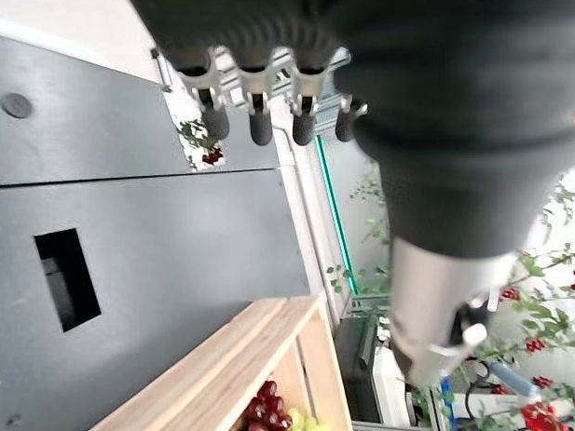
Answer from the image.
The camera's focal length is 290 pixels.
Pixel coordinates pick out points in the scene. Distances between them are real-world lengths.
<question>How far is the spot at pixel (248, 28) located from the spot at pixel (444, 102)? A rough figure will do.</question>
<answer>Just about 5 centimeters.</answer>
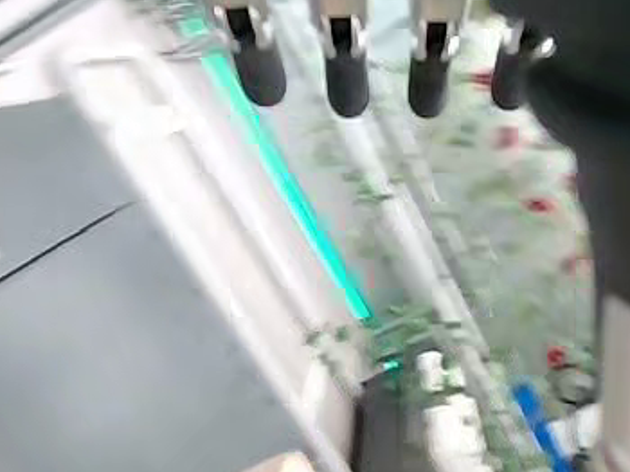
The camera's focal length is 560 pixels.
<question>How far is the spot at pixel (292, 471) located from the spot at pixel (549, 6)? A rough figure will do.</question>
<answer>Just about 51 centimeters.</answer>
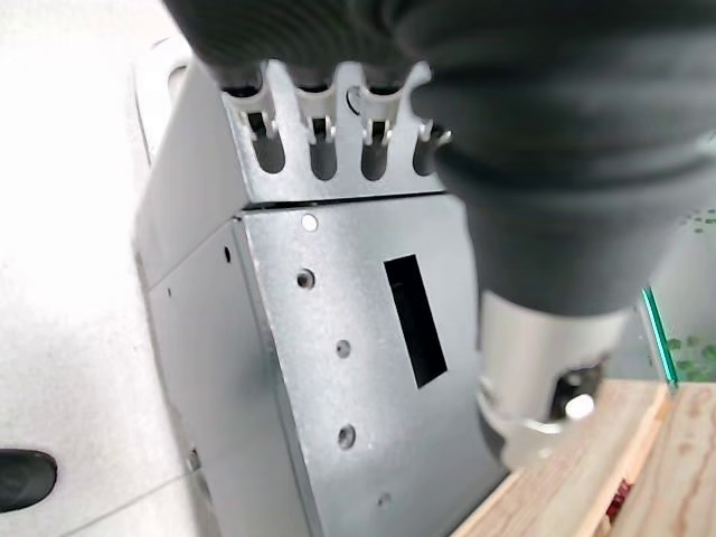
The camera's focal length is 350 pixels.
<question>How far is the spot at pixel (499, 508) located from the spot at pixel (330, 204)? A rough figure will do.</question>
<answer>Just about 26 centimeters.</answer>
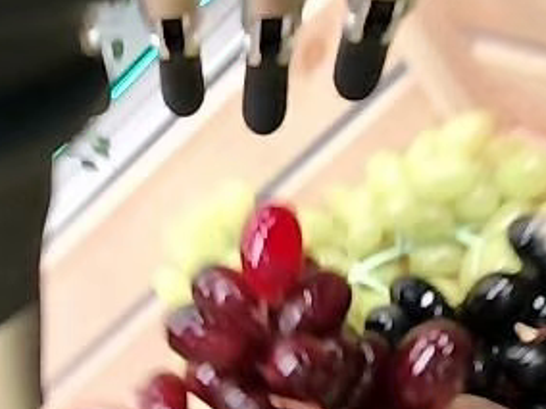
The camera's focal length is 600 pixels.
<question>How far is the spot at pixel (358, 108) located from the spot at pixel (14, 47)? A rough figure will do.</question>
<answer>Just about 34 centimeters.</answer>
